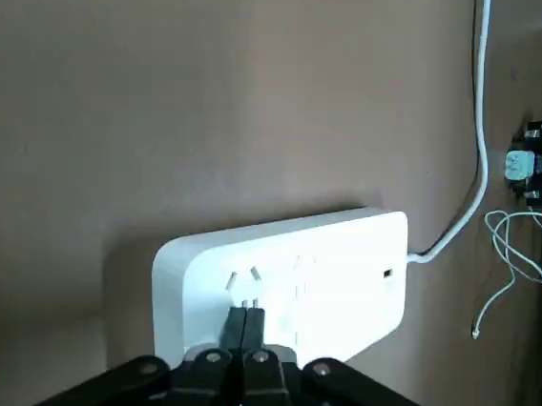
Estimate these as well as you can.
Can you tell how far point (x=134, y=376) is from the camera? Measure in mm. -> 98 millimeters
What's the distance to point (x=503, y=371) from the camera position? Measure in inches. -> 25.7 inches
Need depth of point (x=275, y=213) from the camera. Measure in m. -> 0.209 meters
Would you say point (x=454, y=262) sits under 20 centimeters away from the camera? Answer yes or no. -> no
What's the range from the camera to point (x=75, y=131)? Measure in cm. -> 13.3 centimeters
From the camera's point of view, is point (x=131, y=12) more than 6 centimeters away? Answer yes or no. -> yes
